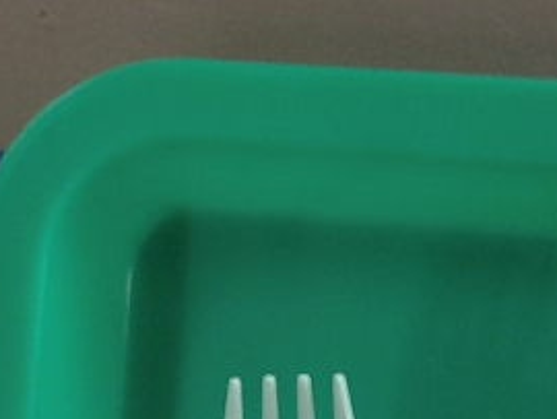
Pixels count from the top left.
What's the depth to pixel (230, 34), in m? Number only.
0.200
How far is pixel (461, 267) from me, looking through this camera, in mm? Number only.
192
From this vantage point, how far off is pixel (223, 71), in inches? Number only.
6.5
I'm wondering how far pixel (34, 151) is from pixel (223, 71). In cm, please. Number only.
3.6
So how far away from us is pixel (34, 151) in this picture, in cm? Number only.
16.7
